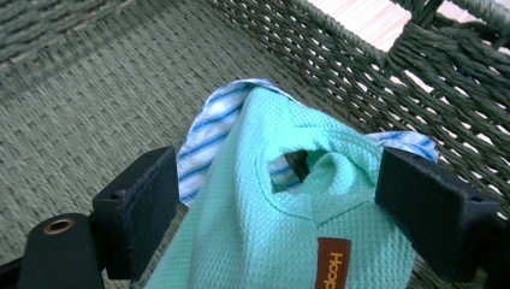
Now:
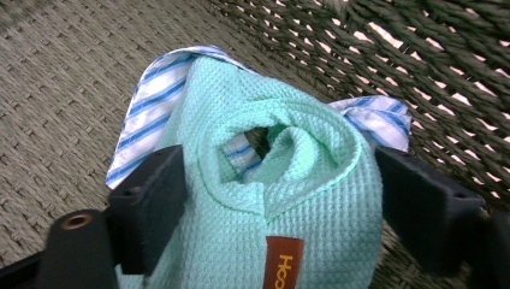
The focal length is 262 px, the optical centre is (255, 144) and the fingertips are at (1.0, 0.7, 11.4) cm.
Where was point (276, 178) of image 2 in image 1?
[320, 192]
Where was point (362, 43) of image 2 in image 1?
[397, 86]
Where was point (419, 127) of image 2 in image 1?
[445, 161]
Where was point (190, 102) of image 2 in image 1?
[248, 125]
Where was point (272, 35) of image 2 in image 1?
[313, 73]
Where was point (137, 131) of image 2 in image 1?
[196, 146]
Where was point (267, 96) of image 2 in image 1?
[311, 125]
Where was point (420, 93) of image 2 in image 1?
[447, 131]
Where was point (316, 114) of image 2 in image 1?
[356, 143]
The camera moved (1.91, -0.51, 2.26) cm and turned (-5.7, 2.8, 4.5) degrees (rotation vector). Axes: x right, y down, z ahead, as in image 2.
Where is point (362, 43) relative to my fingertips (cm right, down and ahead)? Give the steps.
In image 1: (397, 86)
Lens distortion: small
With the camera's turn undone = (397, 86) rotated by (5.7, -2.8, -4.5) degrees = (379, 49)
Disparity in x = 379 - 362 = 17 px
Pixels from centre = 379 - 255 = 124 px
Depth = (focal length · move right - pixels from centre · move ahead) / disparity = (262 · 1.91 - 124 · 2.26) / 17 = (500.42 - 280.24) / 17 = 220.18 / 17 = 13.0 cm
Right of the camera = (x - centre x) · depth / focal length = (362 - 255) · 13.0 / 262 = 5.3 cm
Down from the camera = (y - centre y) · depth / focal length = (43 - 144) · 13.0 / 262 = -5.0 cm
Offset = (right, down, depth) - fingertips = (5.3, -5.0, 13.0) - (1.0, 0.7, 11.4) = (4.3, -5.7, 1.6) cm
If I closed now, would that point be between the fingertips? no
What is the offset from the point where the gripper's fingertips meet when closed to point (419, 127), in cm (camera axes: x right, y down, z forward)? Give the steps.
In image 1: (445, 161)
Lens distortion: small
With the camera's turn undone = (445, 161) rotated by (5.7, -2.8, -4.5) degrees = (426, 121)
Disparity in x = 426 - 419 = 7 px, too small to triangulate
Estimated depth ≈ 14.8 cm
Right of the camera = (x - centre x) · depth / focal length = (419 - 255) · 14.8 / 262 = 9.3 cm
Down from the camera = (y - centre y) · depth / focal length = (127 - 144) · 14.8 / 262 = -1.0 cm
Offset = (right, down, depth) - fingertips = (9.3, -1.0, 14.8) - (1.0, 0.7, 11.4) = (8.3, -1.7, 3.4) cm
If I closed now, would that point be between the fingertips? no
